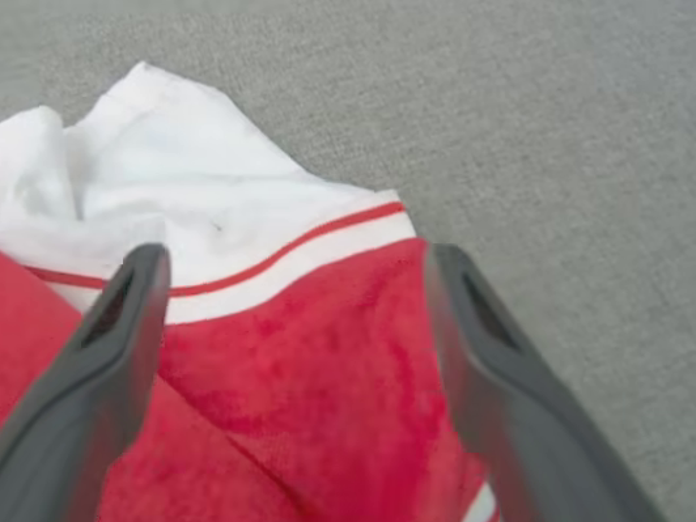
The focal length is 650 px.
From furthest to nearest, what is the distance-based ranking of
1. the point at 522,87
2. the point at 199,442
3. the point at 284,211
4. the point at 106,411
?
1. the point at 522,87
2. the point at 284,211
3. the point at 199,442
4. the point at 106,411

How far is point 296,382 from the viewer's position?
178 mm

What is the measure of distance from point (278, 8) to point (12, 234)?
14.6cm

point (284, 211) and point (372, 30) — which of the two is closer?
point (284, 211)

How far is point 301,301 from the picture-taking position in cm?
18.7

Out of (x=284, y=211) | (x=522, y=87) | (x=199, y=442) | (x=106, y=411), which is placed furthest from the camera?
(x=522, y=87)

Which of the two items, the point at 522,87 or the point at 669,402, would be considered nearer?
the point at 669,402

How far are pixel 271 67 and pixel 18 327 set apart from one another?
13.7 cm

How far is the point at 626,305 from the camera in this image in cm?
19.0

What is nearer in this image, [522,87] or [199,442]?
[199,442]

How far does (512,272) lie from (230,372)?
8.8 cm

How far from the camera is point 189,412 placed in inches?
6.75

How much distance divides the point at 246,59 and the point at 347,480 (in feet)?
0.548

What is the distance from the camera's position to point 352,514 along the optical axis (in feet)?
0.536

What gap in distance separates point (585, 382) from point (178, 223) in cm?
12.9

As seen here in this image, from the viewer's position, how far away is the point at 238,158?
8.51 inches

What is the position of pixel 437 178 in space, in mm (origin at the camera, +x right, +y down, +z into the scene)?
(29, -28, 215)

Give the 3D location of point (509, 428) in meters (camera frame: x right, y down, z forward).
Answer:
(0.019, 0.020, 0.079)

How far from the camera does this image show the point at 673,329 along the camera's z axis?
186 mm

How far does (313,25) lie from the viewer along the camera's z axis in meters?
0.261

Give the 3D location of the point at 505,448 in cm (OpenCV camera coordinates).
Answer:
(1.8, 2.2, 7.8)

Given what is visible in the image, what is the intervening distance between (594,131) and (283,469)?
5.89 inches

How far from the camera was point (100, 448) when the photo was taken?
0.255ft
